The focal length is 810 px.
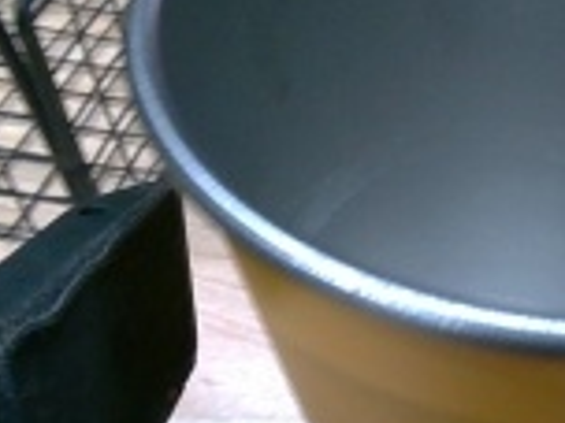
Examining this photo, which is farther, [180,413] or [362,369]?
[180,413]

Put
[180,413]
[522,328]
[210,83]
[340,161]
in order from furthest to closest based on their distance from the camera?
1. [180,413]
2. [340,161]
3. [210,83]
4. [522,328]

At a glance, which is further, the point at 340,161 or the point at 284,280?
the point at 340,161

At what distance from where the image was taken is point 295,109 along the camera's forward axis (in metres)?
0.114

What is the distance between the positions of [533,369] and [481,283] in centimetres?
8.3

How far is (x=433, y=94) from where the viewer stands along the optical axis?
0.413 feet

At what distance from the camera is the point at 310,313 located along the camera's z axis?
6.6cm

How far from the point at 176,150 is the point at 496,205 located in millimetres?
82

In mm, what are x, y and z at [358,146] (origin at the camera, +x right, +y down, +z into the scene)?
(12, -10, 126)

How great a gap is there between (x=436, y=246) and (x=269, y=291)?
7.2cm

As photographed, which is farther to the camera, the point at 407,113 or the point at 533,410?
the point at 407,113

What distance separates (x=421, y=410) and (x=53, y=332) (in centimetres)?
3.2

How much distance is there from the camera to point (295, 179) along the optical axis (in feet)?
0.390

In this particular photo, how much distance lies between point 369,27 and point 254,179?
1.14 inches

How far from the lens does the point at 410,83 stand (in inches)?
4.87

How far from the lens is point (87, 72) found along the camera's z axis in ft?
0.847

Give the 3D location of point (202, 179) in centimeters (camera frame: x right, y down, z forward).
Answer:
(-0.6, -0.2, 6.4)

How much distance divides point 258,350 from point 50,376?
0.116 metres

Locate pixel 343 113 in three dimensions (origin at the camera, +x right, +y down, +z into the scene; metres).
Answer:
(0.009, -0.015, 0.121)

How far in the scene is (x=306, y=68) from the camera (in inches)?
4.44

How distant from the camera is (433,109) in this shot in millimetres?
127

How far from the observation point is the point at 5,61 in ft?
0.511

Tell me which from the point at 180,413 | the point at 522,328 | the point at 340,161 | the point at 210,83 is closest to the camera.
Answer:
the point at 522,328
